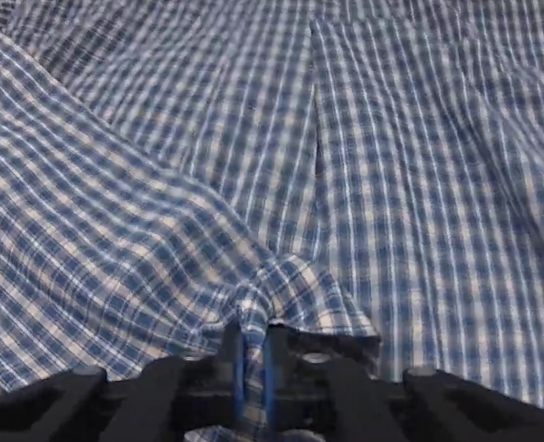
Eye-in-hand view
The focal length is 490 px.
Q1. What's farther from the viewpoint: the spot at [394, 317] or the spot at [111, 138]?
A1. the spot at [111, 138]

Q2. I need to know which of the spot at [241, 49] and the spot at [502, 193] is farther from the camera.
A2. the spot at [241, 49]

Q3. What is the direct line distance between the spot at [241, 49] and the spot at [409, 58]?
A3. 10.2 centimeters

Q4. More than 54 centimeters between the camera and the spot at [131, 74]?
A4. nope

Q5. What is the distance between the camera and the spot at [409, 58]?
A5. 27.6 centimeters

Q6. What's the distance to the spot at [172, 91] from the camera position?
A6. 27.1 centimeters

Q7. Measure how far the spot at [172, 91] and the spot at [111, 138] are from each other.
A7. 5.4 centimeters

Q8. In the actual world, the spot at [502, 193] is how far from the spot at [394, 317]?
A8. 9.2 centimeters

